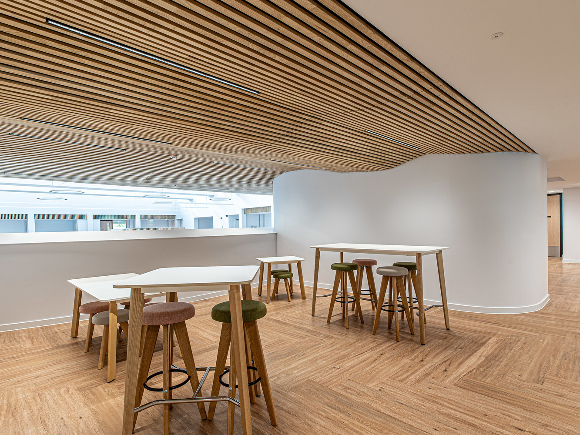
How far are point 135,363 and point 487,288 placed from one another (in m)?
5.05

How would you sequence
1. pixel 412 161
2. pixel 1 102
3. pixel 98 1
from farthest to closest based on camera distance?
pixel 412 161 > pixel 1 102 > pixel 98 1

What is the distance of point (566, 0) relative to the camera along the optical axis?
1.67 metres

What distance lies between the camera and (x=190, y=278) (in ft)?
7.19

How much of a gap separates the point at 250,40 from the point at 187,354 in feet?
6.88

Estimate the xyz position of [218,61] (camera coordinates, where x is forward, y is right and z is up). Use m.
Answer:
(2.32, -0.47, 1.02)

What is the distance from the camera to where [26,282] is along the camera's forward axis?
486 centimetres

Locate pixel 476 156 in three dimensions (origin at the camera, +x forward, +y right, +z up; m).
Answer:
(5.31, 2.83, 0.92)

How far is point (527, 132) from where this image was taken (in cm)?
405

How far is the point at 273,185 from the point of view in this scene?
8866mm

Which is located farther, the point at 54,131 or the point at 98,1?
the point at 54,131

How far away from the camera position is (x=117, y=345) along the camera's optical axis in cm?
414

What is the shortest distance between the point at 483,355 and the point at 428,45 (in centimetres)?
309

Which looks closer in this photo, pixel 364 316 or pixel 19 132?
pixel 19 132

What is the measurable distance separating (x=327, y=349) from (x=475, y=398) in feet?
5.00

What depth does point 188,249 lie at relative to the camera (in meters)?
6.51

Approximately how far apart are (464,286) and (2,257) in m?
6.58

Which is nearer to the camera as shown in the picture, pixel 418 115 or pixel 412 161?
pixel 418 115

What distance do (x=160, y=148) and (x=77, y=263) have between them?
84.2 inches

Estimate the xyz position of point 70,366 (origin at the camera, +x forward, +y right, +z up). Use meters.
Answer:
(3.51, -2.17, -1.47)

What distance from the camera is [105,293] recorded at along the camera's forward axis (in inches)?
135

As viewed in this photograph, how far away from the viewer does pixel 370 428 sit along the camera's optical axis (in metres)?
2.37

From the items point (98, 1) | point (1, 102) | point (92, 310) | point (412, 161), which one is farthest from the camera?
point (412, 161)
